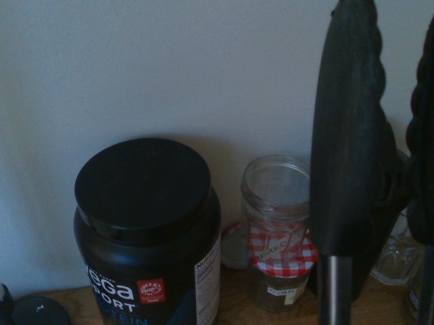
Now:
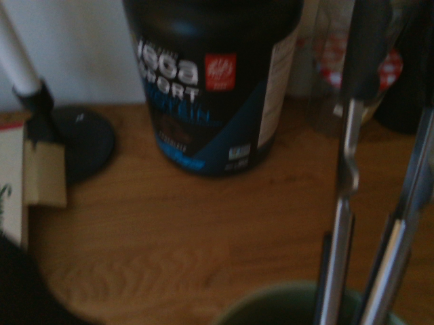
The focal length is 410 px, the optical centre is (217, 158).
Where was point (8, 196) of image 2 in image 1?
out of view
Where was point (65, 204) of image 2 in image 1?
out of view
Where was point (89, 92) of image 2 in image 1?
[51, 281]
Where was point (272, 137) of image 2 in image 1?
[214, 321]
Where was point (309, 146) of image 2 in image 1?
[251, 322]
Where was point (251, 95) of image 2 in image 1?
[182, 301]
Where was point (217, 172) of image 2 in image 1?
out of view
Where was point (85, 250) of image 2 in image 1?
out of view
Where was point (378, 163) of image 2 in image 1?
out of view
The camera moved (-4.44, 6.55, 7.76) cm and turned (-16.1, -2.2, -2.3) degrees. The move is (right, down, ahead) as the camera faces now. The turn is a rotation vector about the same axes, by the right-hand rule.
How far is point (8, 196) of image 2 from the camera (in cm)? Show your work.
Same point in image 1: out of view, so can't triangulate
Depth ~ 35.0 cm
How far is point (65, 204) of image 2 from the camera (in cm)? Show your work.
Same point in image 1: out of view, so can't triangulate
Depth ~ 38.3 cm
